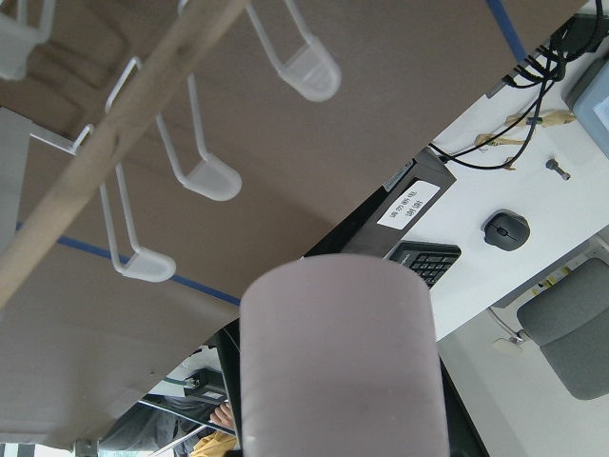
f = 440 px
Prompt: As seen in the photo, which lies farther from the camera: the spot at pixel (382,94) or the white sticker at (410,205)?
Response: The white sticker at (410,205) is further.

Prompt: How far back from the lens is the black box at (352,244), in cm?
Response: Estimated at 59.3 centimeters.

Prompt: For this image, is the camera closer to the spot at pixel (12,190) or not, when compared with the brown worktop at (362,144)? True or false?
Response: true

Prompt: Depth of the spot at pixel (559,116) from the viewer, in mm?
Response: About 624 millimeters from the camera.

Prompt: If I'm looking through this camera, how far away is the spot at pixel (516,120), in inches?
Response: The spot at pixel (516,120) sits about 24.3 inches away.

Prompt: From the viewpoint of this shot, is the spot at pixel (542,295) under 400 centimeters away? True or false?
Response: true

